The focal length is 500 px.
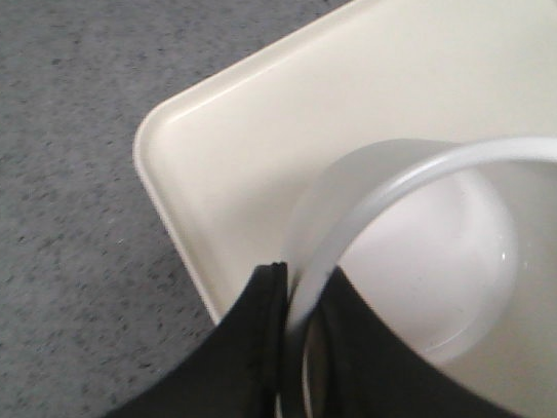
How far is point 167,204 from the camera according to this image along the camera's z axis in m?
0.31

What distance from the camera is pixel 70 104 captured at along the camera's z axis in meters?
0.34

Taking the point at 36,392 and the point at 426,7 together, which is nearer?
the point at 36,392

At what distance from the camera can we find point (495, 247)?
18.2 centimetres

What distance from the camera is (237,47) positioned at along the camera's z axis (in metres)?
0.34

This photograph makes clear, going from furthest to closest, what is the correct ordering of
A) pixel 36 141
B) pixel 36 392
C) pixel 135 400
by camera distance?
pixel 36 141 → pixel 36 392 → pixel 135 400

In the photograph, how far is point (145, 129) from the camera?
1.046 ft

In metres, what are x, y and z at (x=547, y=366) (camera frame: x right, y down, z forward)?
(0.085, 0.049, 0.160)

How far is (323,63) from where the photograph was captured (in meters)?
0.33

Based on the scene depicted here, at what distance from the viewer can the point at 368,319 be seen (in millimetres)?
92

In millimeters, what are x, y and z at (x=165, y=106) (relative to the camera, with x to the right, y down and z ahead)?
(-72, -66, 322)

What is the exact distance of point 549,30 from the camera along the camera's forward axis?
1.093 feet

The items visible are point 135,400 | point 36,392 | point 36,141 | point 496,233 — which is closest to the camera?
point 135,400

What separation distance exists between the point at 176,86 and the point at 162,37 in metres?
0.04

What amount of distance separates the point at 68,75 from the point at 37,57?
0.087 ft

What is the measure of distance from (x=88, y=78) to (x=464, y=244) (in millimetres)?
272

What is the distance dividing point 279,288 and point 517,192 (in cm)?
9.6

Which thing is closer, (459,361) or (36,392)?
(459,361)

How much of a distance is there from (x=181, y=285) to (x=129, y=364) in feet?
0.17

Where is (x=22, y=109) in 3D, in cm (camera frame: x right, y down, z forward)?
(-17.0, -6.6, 34.0)

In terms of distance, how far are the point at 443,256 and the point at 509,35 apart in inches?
8.69

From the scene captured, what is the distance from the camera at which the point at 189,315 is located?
30.6 centimetres

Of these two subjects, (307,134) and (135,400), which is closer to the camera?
(135,400)
